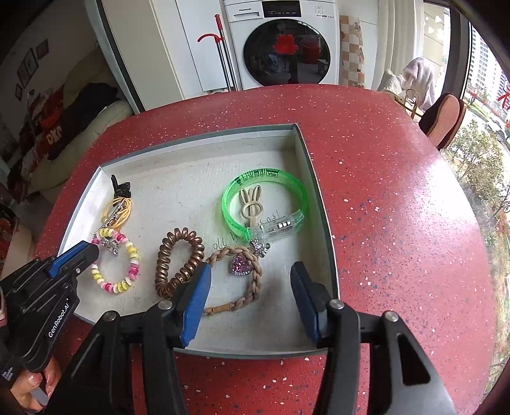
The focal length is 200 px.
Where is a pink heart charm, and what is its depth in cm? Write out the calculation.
Pixel: (239, 265)
Edges: (233, 258), (245, 275)
Apparent span = sqrt((245 - 233)^2 + (275 - 258)^2) = 21 px
Physical span ≈ 1.6 cm
Distance = focal length * physical span / apparent span = 200 * 1.6 / 21 = 15.2 cm
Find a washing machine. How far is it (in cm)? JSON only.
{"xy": [302, 56], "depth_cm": 78.6}
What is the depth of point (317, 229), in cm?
13.8
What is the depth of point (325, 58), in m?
0.768
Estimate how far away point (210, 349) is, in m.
0.119
